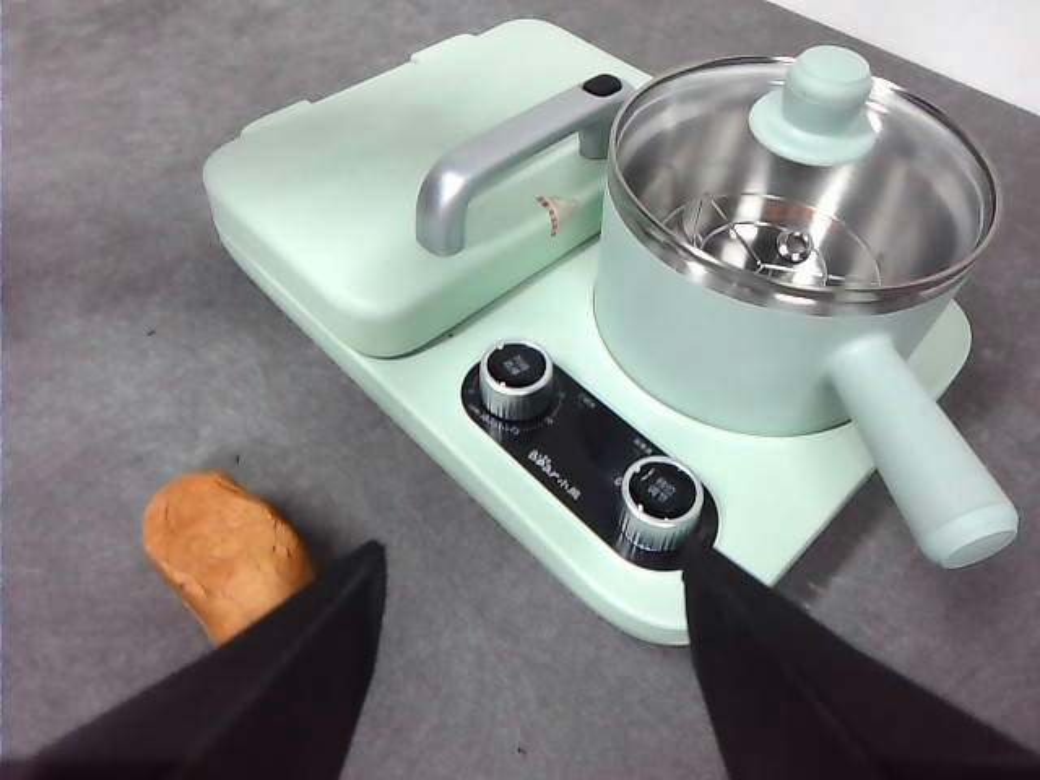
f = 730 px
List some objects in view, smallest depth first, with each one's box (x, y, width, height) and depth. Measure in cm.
brown bread: [143, 471, 171, 173]; 29.8 cm
glass pot lid: [608, 57, 390, 257]; 31.8 cm
light green electric cooker: [205, 20, 812, 624]; 32.2 cm
light green pot: [595, 47, 422, 520]; 34.4 cm

